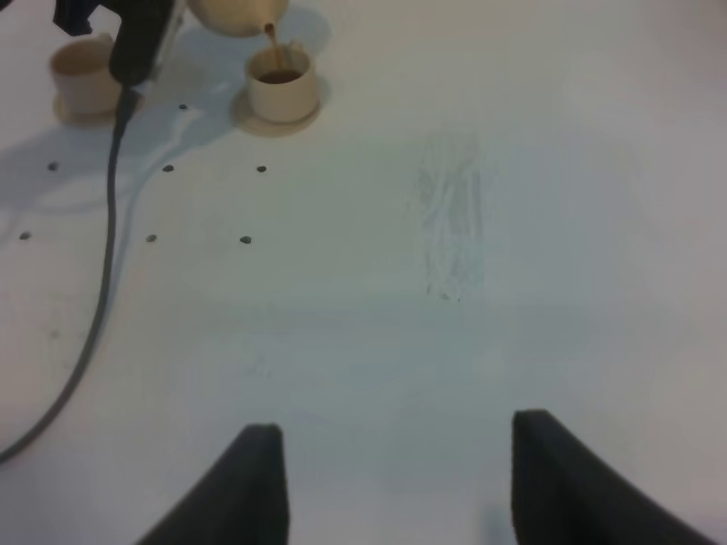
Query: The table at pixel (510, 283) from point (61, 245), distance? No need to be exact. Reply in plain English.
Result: In the real scene, the table at pixel (510, 283) and point (61, 245) are separated by 299 millimeters, point to point.
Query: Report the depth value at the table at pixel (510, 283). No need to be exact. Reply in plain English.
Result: From where the picture was taken, the table at pixel (510, 283) is about 431 millimeters away.
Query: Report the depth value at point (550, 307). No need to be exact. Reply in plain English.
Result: Looking through the camera, point (550, 307) is about 418 millimeters away.
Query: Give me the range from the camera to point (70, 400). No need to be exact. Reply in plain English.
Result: The estimated depth of point (70, 400) from the camera is 391 millimeters.
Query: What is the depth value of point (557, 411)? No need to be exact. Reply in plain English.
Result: From where the picture was taken, point (557, 411) is about 375 millimeters away.
